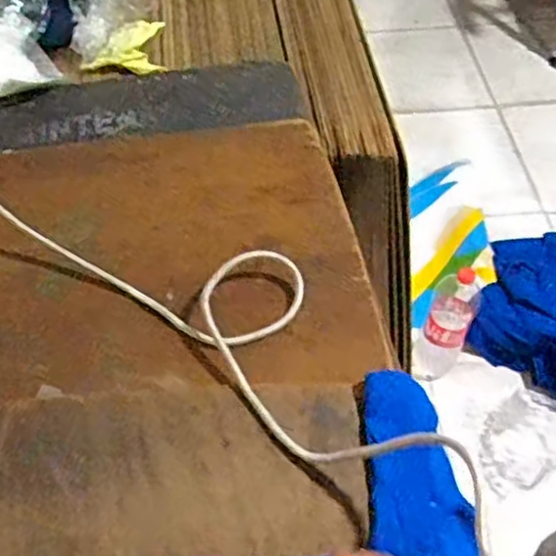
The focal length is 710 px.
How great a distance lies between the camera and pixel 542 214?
1789 mm

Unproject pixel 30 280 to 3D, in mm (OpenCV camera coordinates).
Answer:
(-241, 2, 677)

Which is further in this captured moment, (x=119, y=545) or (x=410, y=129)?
(x=410, y=129)

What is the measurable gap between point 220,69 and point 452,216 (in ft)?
3.446

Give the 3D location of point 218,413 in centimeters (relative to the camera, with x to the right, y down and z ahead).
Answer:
(-5.0, 11.4, 59.4)

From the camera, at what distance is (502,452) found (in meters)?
1.407

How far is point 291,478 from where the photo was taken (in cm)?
56.1

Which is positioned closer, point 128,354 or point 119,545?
point 119,545

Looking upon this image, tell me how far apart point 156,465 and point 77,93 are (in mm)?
472

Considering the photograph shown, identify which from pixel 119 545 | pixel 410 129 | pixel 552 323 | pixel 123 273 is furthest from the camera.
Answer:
pixel 410 129

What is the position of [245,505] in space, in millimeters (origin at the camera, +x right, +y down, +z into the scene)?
(-26, 178, 555)

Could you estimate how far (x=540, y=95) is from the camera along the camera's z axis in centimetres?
205.1

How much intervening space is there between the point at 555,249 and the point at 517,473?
580mm

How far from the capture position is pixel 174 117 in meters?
0.802

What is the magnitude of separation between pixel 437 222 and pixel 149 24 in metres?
1.037

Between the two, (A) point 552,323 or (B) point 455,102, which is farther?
(B) point 455,102

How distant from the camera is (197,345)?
632 millimetres

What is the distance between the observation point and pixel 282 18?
37.35 inches

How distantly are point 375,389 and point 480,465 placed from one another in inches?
35.17

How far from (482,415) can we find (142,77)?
0.985 m

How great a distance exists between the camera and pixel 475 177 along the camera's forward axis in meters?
1.847

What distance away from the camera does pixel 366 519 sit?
548 millimetres

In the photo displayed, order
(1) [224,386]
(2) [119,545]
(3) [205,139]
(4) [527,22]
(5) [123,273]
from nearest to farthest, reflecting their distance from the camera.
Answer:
(2) [119,545], (1) [224,386], (5) [123,273], (3) [205,139], (4) [527,22]
